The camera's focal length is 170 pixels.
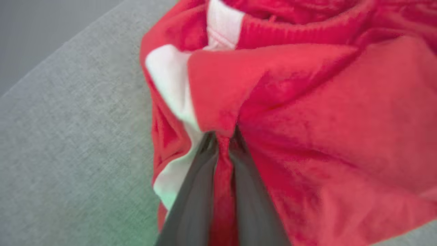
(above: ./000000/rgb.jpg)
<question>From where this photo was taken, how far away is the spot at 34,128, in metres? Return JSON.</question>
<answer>{"answer_m": 0.107}</answer>
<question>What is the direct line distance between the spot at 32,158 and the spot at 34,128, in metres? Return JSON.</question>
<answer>{"answer_m": 0.021}</answer>
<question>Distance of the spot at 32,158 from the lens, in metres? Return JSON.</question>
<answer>{"answer_m": 0.103}</answer>
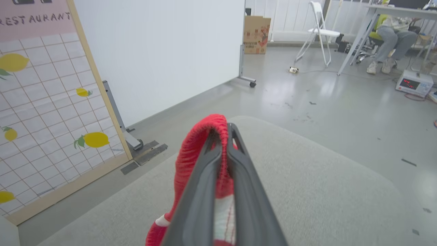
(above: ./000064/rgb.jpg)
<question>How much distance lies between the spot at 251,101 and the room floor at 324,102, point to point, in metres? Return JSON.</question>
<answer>{"answer_m": 0.631}</answer>
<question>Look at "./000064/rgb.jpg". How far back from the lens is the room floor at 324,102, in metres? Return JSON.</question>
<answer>{"answer_m": 1.428}</answer>
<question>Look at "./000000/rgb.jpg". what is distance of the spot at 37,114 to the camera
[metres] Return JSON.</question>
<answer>{"answer_m": 0.108}</answer>
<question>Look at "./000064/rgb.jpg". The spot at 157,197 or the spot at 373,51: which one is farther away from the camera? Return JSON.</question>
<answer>{"answer": "spot at 373,51"}</answer>
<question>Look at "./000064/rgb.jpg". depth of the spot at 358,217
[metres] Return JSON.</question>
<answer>{"answer_m": 0.303}</answer>
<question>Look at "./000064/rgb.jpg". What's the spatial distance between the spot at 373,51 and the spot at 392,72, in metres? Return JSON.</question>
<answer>{"answer_m": 0.607}</answer>
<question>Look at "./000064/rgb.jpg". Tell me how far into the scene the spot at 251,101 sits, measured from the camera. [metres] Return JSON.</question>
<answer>{"answer_m": 1.423}</answer>
